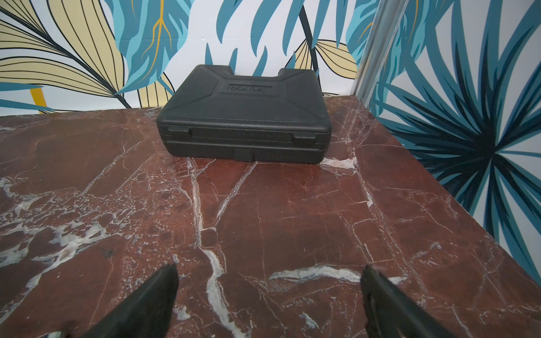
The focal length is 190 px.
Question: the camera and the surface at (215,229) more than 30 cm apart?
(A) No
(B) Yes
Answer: (A)

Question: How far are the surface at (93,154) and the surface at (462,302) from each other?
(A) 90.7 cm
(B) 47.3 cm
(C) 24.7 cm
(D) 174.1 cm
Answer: (B)

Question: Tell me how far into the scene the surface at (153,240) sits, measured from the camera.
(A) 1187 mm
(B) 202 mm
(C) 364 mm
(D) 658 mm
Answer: (B)

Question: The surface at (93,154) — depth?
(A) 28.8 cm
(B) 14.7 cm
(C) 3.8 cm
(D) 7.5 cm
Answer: (A)

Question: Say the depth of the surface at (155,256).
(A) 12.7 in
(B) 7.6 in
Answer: (B)

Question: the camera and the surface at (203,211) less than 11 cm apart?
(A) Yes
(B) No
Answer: (B)

